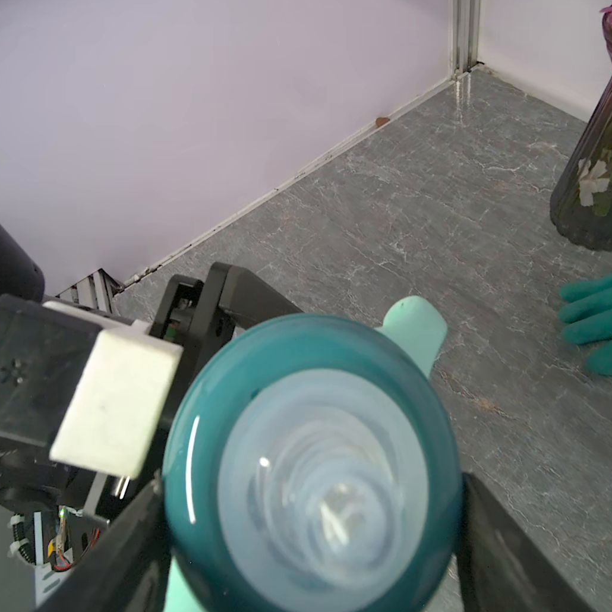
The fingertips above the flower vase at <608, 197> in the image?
No.

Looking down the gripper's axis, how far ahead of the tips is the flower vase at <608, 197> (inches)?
About 13.0 inches along the axis.

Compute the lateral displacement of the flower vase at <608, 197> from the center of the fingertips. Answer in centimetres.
Probably 29.6 centimetres right.

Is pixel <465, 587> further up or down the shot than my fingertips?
Pixel <465, 587> is further down in the shot.

